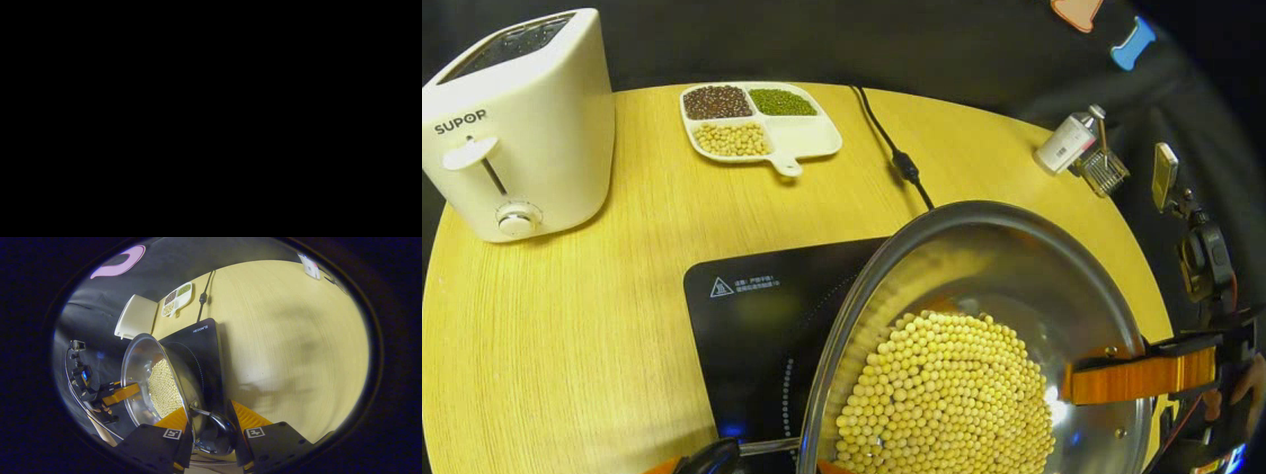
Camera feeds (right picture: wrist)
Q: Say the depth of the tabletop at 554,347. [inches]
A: 6.8 in.
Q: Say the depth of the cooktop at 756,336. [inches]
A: 7.5 in.
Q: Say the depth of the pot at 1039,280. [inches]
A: 8.5 in.
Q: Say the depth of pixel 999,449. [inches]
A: 7.2 in.
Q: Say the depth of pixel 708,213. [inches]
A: 11.1 in.
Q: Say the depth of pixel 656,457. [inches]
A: 6.2 in.
